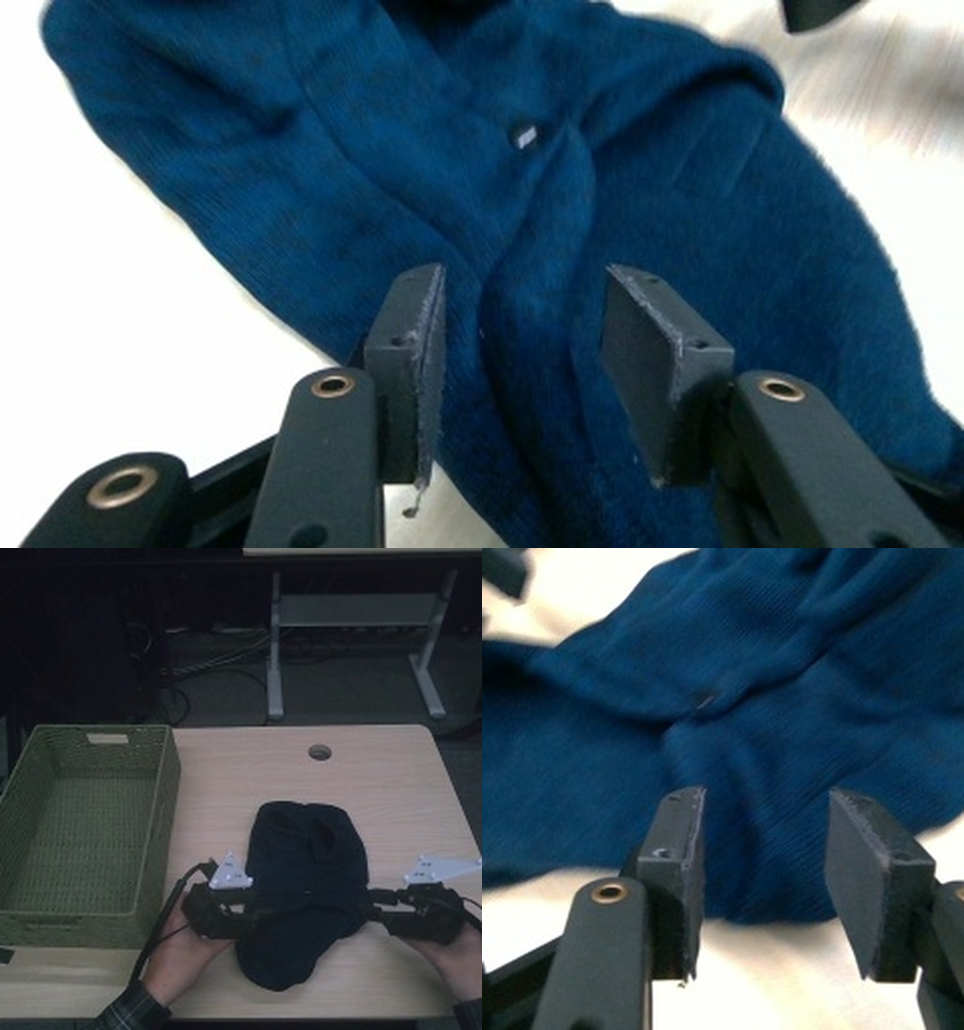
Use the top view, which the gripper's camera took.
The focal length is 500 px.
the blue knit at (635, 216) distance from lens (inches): 6.7
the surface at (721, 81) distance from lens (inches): 7.7
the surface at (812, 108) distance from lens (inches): 8.8
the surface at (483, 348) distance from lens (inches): 5.3
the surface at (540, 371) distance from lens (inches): 4.9
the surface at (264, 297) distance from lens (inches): 5.9
